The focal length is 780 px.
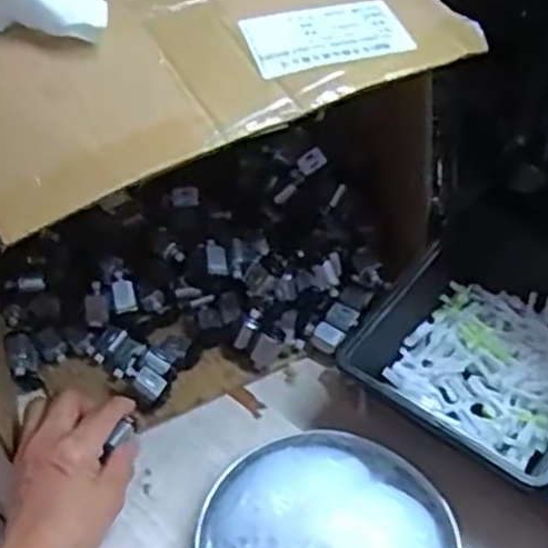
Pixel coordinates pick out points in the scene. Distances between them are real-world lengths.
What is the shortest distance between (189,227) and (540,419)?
27.9 cm

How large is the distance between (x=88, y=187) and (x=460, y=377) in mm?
288

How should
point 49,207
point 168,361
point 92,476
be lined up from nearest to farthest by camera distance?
point 49,207 < point 92,476 < point 168,361

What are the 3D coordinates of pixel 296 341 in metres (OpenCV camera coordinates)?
(0.015, 0.048, 0.561)

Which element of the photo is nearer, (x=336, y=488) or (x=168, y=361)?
(x=336, y=488)

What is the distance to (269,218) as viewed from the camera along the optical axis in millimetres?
612

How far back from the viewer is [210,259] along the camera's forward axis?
54.3 centimetres

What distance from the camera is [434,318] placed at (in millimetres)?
557

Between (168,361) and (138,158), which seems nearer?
(138,158)

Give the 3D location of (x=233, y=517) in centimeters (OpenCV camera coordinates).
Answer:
(-2.4, 14.5, 46.7)

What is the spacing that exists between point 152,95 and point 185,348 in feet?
0.667

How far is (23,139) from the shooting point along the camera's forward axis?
0.393 meters

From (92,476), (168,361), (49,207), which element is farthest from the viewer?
(168,361)

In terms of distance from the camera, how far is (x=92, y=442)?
45.3cm

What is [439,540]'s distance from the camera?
45.6 centimetres

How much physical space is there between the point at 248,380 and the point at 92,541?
16.1 cm

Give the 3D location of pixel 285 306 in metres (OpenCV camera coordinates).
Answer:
(0.008, 0.023, 0.563)

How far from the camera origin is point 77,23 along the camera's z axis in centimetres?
41.5

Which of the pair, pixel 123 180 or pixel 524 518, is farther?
pixel 524 518

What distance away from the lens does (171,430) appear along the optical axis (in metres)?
0.526

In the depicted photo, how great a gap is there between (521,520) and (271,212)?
0.915ft

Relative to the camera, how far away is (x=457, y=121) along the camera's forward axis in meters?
0.535

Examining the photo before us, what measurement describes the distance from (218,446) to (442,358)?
163 millimetres
